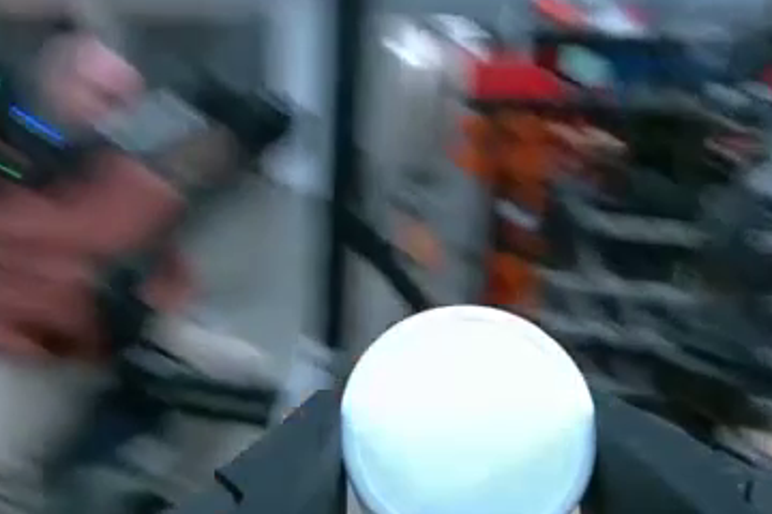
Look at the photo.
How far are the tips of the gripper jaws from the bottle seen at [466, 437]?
0.7 inches.
